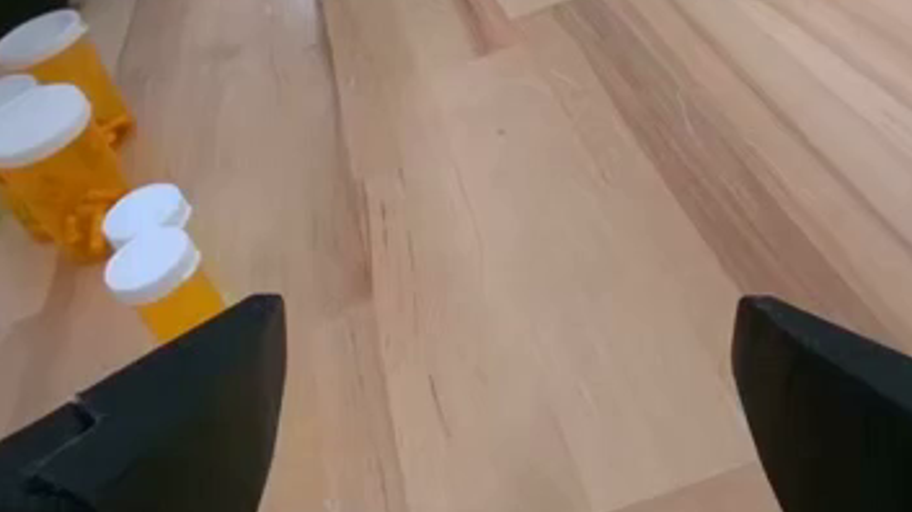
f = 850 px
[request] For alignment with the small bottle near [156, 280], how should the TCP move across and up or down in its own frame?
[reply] left by 9.2 centimetres; down by 5.4 centimetres
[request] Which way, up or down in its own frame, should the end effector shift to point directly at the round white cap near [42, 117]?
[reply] down
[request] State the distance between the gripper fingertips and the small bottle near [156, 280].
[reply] 15.8 centimetres
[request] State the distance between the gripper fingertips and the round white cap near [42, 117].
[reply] 28.1 centimetres
